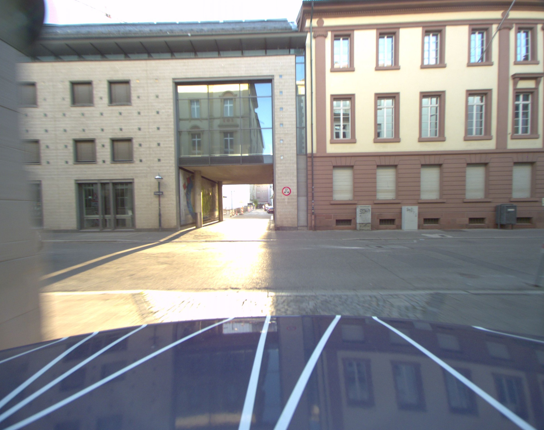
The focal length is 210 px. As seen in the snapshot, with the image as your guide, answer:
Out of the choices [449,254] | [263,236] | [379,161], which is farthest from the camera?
[379,161]

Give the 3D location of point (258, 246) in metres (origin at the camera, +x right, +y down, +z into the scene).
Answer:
(-0.66, 1.45, 9.52)

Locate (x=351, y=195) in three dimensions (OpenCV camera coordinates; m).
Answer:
(4.96, -1.24, 13.09)

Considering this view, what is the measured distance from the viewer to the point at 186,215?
14.4m

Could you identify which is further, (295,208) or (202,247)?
(295,208)

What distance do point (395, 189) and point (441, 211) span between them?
3.09 m

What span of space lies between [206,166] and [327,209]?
26.8 ft

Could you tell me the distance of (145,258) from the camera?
7.45 metres

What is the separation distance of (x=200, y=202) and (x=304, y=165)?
311 inches

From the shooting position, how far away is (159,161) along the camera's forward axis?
13.2 meters

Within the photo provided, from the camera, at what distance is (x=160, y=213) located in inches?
511

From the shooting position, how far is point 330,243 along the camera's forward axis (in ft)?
33.3

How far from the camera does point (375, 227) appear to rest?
42.5ft

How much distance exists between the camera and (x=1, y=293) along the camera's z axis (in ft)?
3.85

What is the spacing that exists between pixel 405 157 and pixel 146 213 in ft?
54.9

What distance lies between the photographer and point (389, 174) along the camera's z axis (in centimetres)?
1300

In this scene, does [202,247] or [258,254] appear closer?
[258,254]

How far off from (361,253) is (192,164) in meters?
11.0

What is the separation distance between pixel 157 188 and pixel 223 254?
8.05 m

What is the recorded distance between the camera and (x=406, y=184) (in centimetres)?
1280

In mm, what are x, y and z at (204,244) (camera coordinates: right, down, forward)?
(-3451, 1485, 10450)

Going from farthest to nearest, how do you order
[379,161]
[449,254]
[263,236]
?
1. [379,161]
2. [263,236]
3. [449,254]

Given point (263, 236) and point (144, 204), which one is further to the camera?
point (144, 204)
